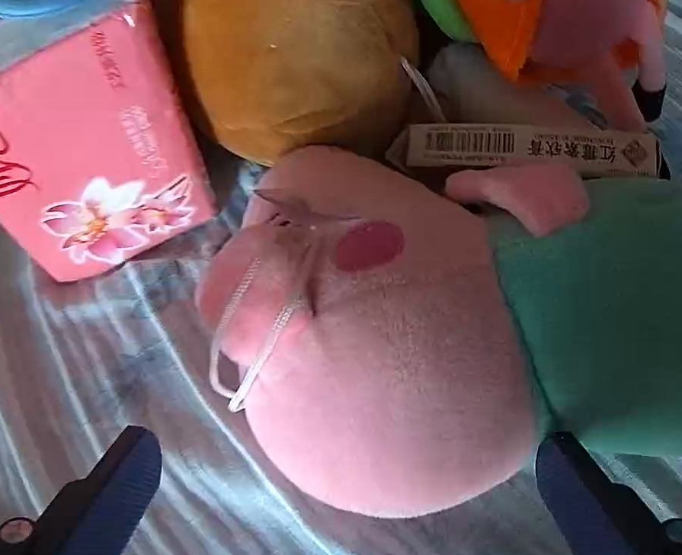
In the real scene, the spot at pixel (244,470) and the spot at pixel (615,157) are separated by 174 mm, point to point.
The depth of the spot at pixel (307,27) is 140 mm.
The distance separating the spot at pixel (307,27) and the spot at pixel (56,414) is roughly 178 mm.
